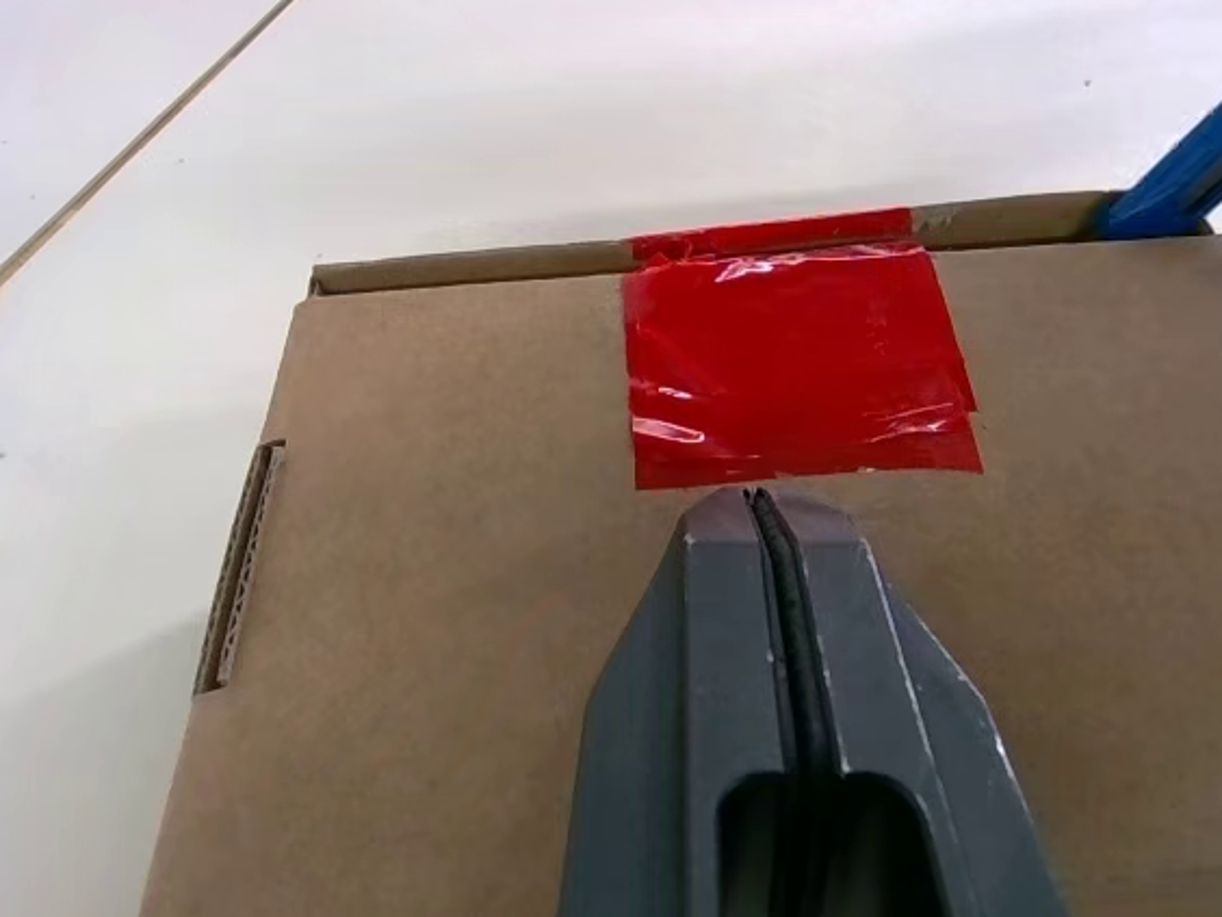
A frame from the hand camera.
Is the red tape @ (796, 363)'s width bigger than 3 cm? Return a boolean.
True
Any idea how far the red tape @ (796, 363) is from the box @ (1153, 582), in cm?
Roughly 5.3 cm.
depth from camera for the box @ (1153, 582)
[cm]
Roughly 10.0 cm.
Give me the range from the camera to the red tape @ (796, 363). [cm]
Roughly 12.0 cm.
